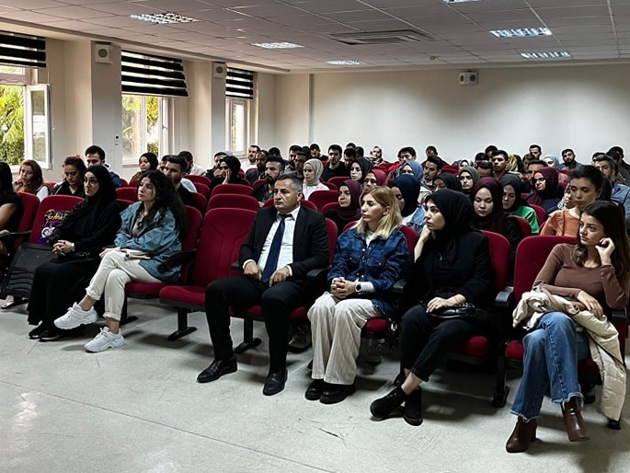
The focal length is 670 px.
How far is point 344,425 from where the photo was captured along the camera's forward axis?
3.37m

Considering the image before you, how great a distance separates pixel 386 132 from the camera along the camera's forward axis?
1367cm

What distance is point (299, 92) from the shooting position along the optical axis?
1429 centimetres

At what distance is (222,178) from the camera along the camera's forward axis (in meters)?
7.64

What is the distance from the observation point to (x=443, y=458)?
10.0 ft

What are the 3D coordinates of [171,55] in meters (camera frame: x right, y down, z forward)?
(-2.39, -3.01, 10.84)

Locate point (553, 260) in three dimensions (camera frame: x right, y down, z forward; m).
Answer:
(1.20, 0.12, 3.49)

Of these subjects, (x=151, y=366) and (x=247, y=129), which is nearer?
(x=151, y=366)

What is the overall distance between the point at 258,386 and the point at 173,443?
0.81 meters

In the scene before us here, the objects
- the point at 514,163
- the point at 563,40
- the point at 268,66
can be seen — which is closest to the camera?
the point at 563,40

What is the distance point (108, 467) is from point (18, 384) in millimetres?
1210

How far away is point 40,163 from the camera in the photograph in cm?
883

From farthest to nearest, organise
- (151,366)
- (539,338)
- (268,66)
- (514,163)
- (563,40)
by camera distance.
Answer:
1. (268,66)
2. (514,163)
3. (563,40)
4. (151,366)
5. (539,338)

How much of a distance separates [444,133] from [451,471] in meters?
10.9

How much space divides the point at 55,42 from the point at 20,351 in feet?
19.3

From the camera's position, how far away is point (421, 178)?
7386 mm

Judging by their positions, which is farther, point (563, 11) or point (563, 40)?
point (563, 40)

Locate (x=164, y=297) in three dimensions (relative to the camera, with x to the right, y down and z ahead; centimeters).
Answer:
(-95, 38, 414)

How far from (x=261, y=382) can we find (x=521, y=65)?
396 inches

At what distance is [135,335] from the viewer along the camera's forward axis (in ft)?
15.5

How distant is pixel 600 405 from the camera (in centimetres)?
346

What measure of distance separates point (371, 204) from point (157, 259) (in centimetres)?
152

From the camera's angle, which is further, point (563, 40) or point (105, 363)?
point (563, 40)
